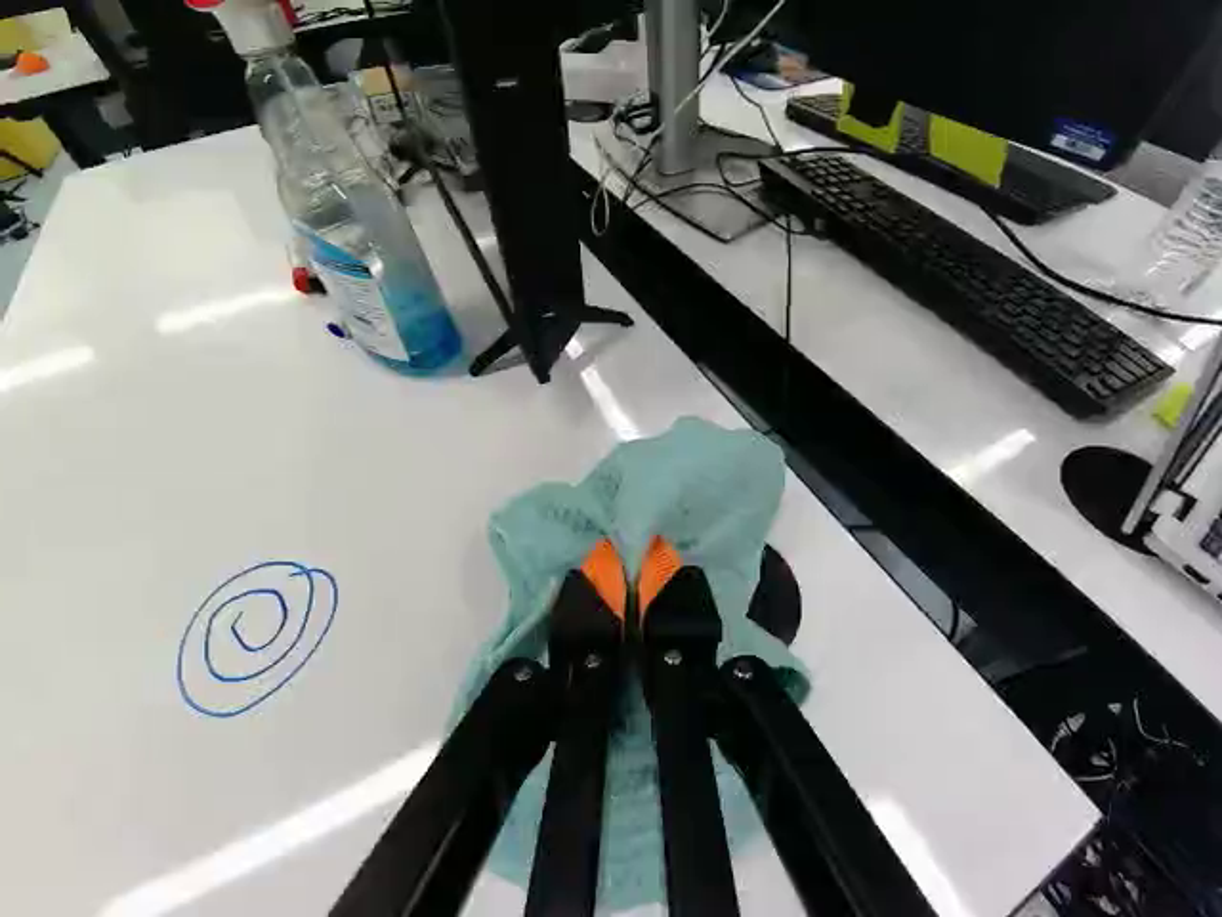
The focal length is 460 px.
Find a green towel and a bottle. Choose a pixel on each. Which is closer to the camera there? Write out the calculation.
Green towel: pixel (701, 486), depth ≈ 20.7 cm
Bottle: pixel (350, 218), depth ≈ 30.0 cm
Compare the depths: 20.7 < 30.0
Closer to the camera: green towel
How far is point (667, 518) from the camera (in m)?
0.197
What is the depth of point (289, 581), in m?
0.289
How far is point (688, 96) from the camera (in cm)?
50.8
